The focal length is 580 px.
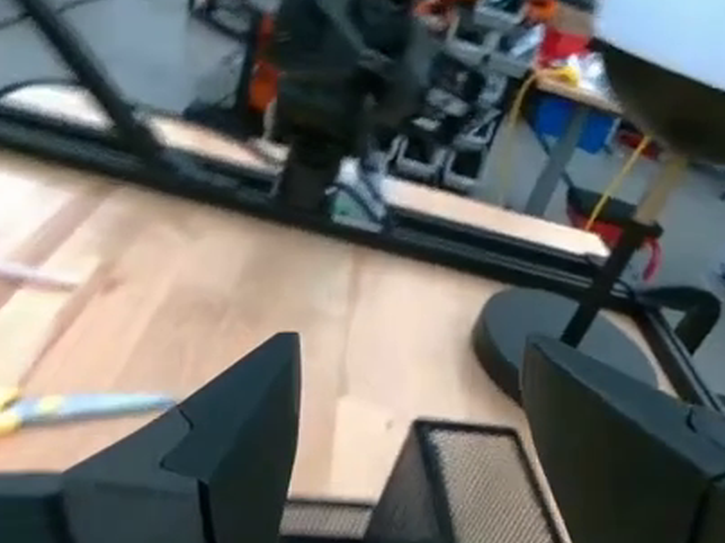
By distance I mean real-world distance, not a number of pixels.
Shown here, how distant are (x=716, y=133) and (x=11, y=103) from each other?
0.621 meters

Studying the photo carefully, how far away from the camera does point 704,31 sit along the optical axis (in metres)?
0.301

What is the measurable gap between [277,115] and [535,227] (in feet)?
1.186

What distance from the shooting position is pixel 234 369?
0.088 m

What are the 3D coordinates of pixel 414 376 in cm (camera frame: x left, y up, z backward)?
(-3.9, -7.9, -44.1)

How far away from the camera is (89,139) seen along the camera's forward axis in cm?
56.9

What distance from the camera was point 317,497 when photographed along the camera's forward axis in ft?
1.087

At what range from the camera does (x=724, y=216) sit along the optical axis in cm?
382.0

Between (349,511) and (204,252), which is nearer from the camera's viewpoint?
(349,511)

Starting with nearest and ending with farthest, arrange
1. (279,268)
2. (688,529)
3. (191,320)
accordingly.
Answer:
1. (688,529)
2. (191,320)
3. (279,268)

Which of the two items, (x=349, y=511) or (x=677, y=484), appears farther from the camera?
(x=349, y=511)

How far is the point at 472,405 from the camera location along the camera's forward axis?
1.417 ft

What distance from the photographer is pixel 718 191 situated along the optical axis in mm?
4284

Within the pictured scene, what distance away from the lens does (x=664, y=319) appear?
582 millimetres

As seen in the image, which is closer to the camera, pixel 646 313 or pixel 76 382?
pixel 76 382

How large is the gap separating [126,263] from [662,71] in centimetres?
39.2

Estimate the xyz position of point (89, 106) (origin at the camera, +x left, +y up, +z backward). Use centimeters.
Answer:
(30.6, 18.4, -64.0)

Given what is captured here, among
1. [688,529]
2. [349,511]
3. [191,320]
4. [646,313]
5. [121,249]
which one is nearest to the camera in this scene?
[688,529]

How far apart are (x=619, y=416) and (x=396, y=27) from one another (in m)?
0.331

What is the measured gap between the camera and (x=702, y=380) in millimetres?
508

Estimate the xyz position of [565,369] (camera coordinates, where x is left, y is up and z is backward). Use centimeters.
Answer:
(-3.0, -1.5, -8.8)

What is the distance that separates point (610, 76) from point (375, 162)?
0.310m

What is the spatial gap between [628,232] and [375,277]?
216mm
